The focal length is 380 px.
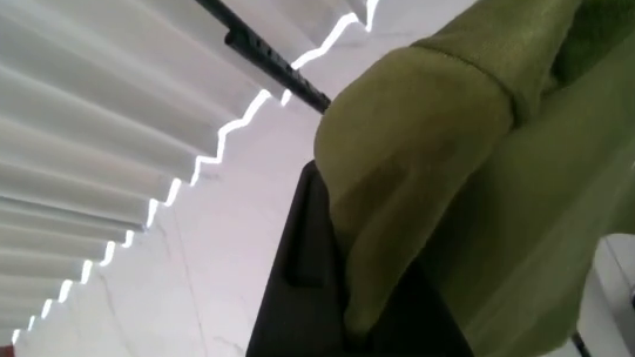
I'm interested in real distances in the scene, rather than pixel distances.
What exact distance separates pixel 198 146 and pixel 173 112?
18.1cm

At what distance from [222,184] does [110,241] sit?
64.6cm

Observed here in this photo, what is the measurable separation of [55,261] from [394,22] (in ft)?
5.80

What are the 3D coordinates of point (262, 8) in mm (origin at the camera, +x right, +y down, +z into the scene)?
(-179, -549, 1228)

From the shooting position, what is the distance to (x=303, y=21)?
1327 millimetres

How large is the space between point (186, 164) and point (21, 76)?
650mm

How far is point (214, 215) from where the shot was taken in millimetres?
1498

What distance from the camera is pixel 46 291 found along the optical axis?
1.85 metres

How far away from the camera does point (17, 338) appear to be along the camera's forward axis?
203.1cm

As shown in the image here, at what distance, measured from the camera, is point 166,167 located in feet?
4.99

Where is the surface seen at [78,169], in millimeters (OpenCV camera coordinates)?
(-873, -32, 1350)

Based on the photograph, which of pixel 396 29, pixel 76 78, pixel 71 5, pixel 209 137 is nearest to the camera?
pixel 71 5

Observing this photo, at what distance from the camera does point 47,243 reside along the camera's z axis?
5.206 feet

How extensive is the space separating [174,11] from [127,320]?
49.99 inches

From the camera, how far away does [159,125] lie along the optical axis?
1.37 m

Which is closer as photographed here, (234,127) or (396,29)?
(396,29)

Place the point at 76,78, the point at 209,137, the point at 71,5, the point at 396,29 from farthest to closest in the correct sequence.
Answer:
the point at 209,137
the point at 396,29
the point at 76,78
the point at 71,5

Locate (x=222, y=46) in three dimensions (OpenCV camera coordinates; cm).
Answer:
(-30.9, -42.9, 122.8)

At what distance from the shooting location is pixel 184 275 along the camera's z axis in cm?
149.1

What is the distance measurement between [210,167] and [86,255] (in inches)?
30.57

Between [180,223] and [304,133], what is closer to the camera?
[304,133]

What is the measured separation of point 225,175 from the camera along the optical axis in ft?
5.02

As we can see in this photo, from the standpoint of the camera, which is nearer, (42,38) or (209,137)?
(42,38)
